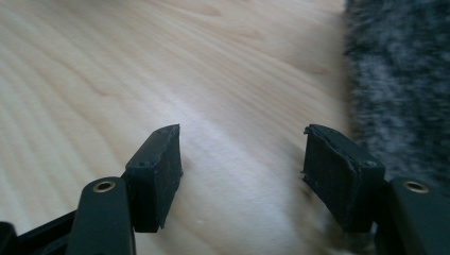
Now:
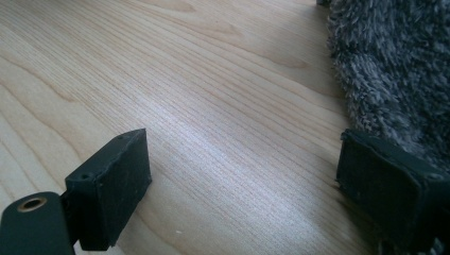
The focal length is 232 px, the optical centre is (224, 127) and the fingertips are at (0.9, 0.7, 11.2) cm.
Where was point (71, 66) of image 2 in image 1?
[105, 63]
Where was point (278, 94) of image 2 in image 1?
[298, 98]
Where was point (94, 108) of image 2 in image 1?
[126, 103]
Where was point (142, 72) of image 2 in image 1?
[170, 72]
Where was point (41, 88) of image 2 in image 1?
[78, 82]
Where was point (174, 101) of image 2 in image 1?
[199, 100]
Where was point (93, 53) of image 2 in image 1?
[125, 52]
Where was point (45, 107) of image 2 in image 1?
[81, 100]
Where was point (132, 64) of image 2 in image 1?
[160, 63]
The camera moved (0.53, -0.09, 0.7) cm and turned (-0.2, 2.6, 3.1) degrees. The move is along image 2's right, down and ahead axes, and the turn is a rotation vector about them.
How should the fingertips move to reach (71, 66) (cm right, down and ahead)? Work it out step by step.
In image 1: (105, 63)
Lens distortion: small
With the camera's turn undone = (105, 63) rotated by (0.2, -2.6, -3.1) degrees = (88, 67)
Shift in x = 88 − 71 = 17 px
Pixels from centre = 88 − 224 = -136 px
Depth = (focal length × move right − pixels from centre × move ahead) ÷ shift = (232 × 0.53 − (-136) × 0.7) ÷ 17 = (122.96 − (-95.2)) ÷ 17 = 218.16 ÷ 17 = 12.8 cm
Right of the camera = (x − centre x) × depth ÷ focal length = (71 − 224) × 12.8 ÷ 232 = -8.4 cm
Down from the camera = (y − centre y) × depth ÷ focal length = (66 − 127) × 12.8 ÷ 232 = -3.4 cm
Offset = (right, down, depth) − fingertips = (-8.4, -3.4, 12.8) − (0.9, 0.7, 11.2) = (-9.3, -4.1, 1.6) cm
Between the fingers? no
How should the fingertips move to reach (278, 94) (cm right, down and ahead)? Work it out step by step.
In image 1: (298, 98)
Lens distortion: small
With the camera's turn undone = (298, 98) rotated by (0.2, -2.6, -3.1) degrees = (285, 94)
Shift in x = 285 − 278 = 7 px, too small to triangulate
Estimated depth ≈ 12.2 cm
Right of the camera = (x − centre x) × depth ÷ focal length = (278 − 224) × 12.2 ÷ 232 = 2.8 cm
Down from the camera = (y − centre y) × depth ÷ focal length = (94 − 127) × 12.2 ÷ 232 = -1.7 cm
Offset = (right, down, depth) − fingertips = (2.8, -1.7, 12.2) − (0.9, 0.7, 11.2) = (1.9, -2.4, 1.0) cm
Between the fingers? no
